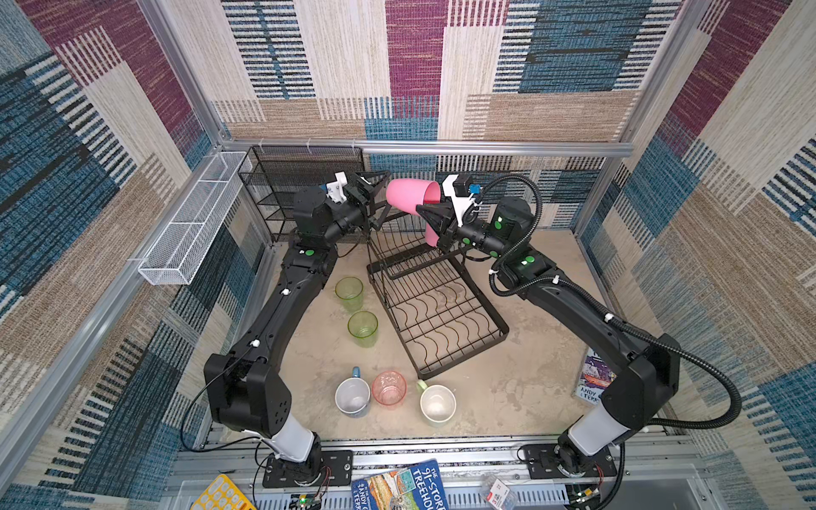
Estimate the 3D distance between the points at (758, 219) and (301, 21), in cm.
102.9
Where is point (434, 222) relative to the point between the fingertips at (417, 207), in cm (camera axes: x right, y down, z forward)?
3.6, 3.2, -0.1
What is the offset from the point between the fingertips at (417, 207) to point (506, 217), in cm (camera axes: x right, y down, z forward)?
14.5, 4.2, -13.7
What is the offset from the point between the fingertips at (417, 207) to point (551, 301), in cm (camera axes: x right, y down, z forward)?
21.9, 18.1, -13.7
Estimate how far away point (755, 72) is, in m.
0.612
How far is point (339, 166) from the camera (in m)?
1.036
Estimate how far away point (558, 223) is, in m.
1.265
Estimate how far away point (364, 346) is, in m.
0.939
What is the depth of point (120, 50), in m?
0.635
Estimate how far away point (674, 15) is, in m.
0.752
